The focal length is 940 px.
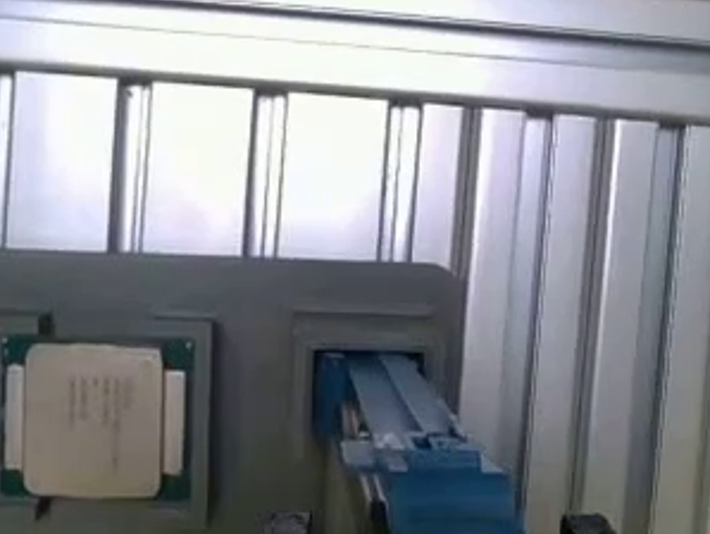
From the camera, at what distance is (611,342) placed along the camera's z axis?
0.281 meters

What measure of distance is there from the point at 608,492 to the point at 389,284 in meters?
0.093

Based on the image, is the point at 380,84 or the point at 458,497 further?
the point at 380,84

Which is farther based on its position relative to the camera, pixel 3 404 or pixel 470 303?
pixel 470 303

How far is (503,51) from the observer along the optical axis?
0.276 m

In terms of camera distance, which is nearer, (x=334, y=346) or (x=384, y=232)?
(x=334, y=346)

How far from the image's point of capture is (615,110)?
27.7 cm

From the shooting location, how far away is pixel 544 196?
0.278 meters

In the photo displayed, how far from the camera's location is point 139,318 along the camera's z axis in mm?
264

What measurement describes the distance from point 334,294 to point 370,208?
28mm

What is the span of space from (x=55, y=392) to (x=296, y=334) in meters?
0.066

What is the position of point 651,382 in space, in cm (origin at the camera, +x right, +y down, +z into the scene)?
(9.0, 3.5, 28.2)

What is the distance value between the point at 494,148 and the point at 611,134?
36mm

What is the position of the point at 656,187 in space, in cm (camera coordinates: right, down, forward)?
(9.1, -2.4, 28.1)

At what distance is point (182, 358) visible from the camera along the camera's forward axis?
25.7cm

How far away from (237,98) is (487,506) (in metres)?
0.175

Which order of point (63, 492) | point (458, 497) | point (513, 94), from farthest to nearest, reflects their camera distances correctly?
point (513, 94), point (63, 492), point (458, 497)

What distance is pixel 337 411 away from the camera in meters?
0.242

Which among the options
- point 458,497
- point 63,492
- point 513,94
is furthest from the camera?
point 513,94

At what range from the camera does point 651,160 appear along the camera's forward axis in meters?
0.279

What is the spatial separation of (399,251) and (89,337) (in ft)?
0.299

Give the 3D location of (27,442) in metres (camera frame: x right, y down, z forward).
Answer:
(-0.088, 0.047, 0.253)

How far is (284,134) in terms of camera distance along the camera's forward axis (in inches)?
10.82
